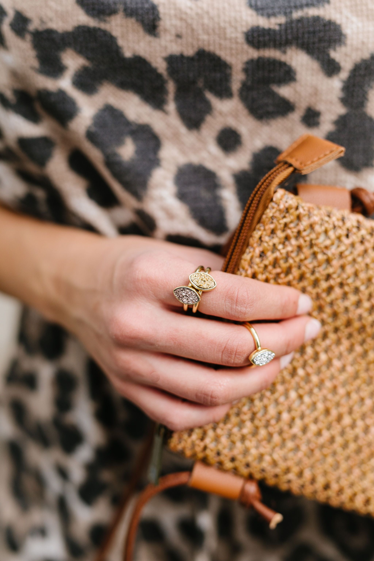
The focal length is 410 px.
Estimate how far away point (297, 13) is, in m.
0.190
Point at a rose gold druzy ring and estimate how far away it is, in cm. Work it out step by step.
Pixel: (195, 288)
Edges: (182, 303), (209, 267)
Span in pixels = √((209 - 182)² + (303 - 267)²) = 45 px
Physical span ≈ 1.9 cm
Depth = focal length · physical span / span in pixels = 410 · 1.9 / 45 = 17.3 cm
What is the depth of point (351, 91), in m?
0.200
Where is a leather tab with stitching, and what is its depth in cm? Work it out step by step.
Pixel: (310, 154)
Edges: (276, 160), (344, 148)
Span in pixels = √((344 - 276)² + (160 - 148)²) = 69 px
Physical span ≈ 3.0 cm
Depth = focal length · physical span / span in pixels = 410 · 3.0 / 69 = 17.8 cm
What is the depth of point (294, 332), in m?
0.187
